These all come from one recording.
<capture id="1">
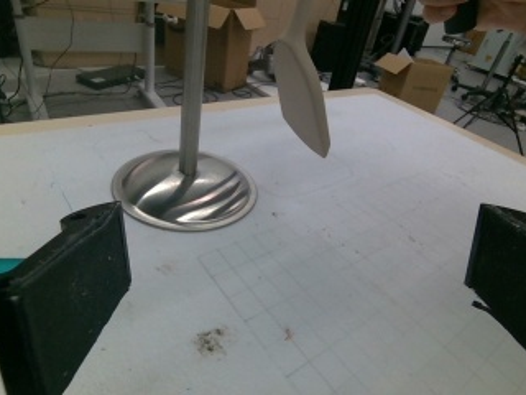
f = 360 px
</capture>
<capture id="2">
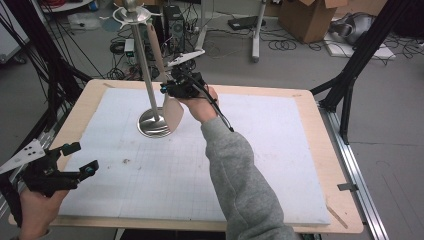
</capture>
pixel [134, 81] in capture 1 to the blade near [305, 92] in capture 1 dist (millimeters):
2320
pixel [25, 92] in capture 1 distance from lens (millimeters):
1838
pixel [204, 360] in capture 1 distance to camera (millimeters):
223
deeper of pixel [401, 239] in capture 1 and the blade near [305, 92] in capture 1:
pixel [401, 239] in capture 1
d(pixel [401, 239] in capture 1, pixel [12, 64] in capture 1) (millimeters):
2556
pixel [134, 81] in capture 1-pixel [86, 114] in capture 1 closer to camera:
pixel [86, 114] in capture 1
